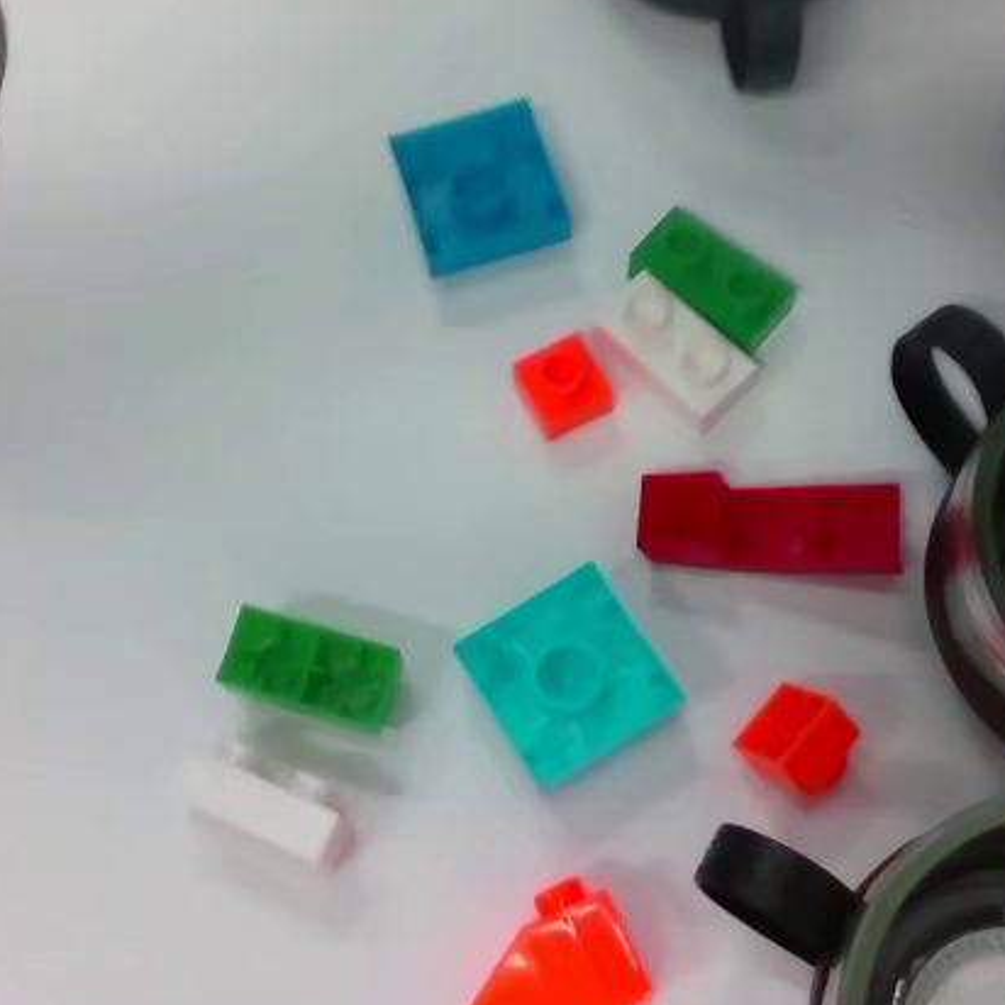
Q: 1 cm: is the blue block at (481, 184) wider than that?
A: Yes
